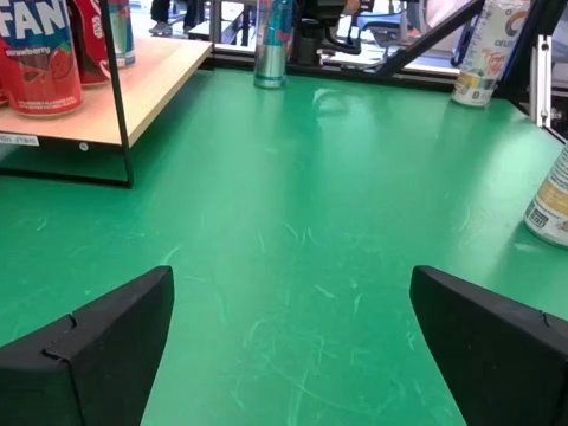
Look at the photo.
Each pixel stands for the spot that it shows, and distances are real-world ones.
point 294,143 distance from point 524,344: 42.6 centimeters.
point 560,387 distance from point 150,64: 56.5 centimeters.
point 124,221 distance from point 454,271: 27.6 centimeters.
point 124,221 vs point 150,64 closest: Point 124,221.
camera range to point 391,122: 58.1 centimeters.
